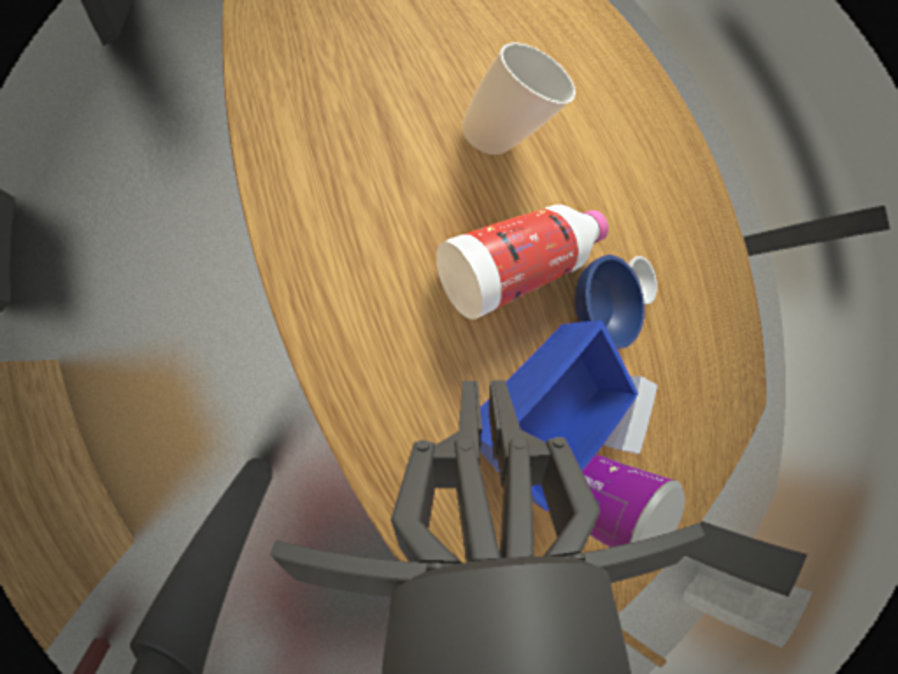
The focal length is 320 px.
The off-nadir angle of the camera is 20°.
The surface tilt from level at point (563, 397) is 0°.
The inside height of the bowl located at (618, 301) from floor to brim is 0.030 metres.
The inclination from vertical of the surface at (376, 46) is 90°.
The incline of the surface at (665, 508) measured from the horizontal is 1°.
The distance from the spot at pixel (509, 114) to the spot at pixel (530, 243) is 0.106 metres.
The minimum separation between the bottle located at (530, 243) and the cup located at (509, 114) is 0.066 metres.
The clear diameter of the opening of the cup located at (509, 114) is 0.064 metres.
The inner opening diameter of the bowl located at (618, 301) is 0.079 metres.
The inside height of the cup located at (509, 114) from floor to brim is 0.091 metres.
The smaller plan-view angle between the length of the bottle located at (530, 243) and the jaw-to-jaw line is 26°.
